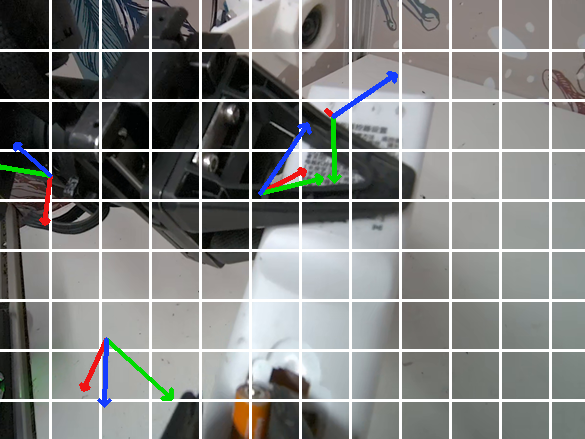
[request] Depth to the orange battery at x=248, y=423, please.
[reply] The orange battery at x=248, y=423 sits about 8.8 cm away.
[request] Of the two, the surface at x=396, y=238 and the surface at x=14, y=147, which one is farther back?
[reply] The surface at x=14, y=147, it's more distant.
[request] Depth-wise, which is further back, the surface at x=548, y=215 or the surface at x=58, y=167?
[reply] The farther one is the surface at x=548, y=215.
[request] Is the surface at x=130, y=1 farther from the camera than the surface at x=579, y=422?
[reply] yes
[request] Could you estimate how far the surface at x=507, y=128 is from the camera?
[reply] Its depth is about 48.6 cm.
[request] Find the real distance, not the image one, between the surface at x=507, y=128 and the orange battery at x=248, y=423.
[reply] About 51.8 cm.
